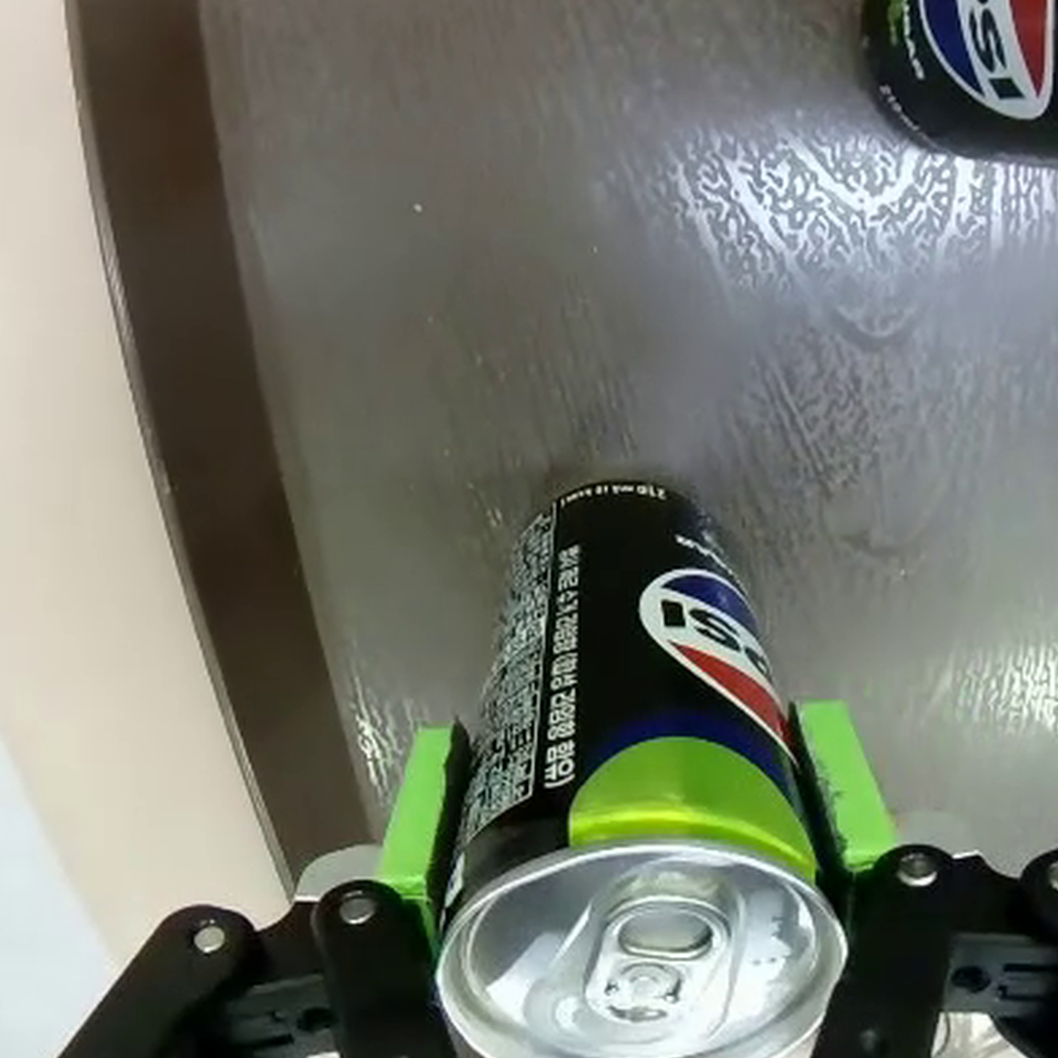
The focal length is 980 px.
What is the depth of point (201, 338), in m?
0.20
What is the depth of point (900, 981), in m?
0.08
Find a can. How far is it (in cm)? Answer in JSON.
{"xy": [643, 940], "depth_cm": 10.7}
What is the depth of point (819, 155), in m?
0.19
